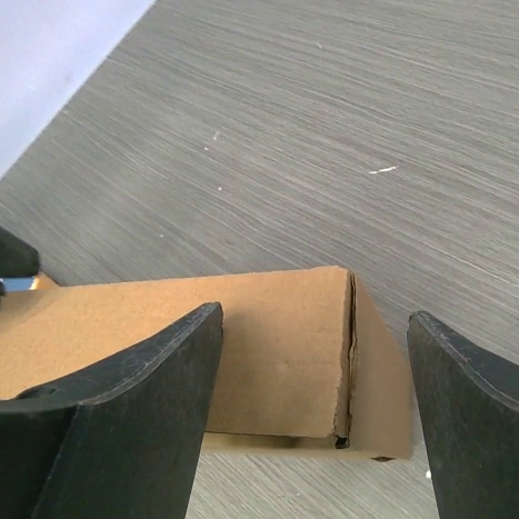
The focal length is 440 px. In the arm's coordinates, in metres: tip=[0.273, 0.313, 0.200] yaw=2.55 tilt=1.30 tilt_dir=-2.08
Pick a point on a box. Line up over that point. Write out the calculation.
Box: at (313, 378)
Where the gripper would land: (313, 318)
Gap right in the image ≈ 0.002 m
Gap up in the image ≈ -0.021 m
Image right, in the arm's axes = (cos(yaw), sin(yaw)) = (cos(2.55), sin(2.55)) = (-0.830, 0.558)
Image up, in the arm's axes = (-sin(yaw), cos(yaw)) = (-0.558, -0.830)
Move = gap right × image right + gap up × image up = 0.002 × (-0.830, 0.558) + (-0.021) × (-0.558, -0.830) = (0.010, 0.019) m
Goal = tip + move = (0.273, 0.313) + (0.010, 0.019) = (0.283, 0.332) m
Distance to move = √(0.010² + 0.019²) = 0.021 m
Already lined up (within 0.02 m)? 0.021 ≥ 0.02, so no
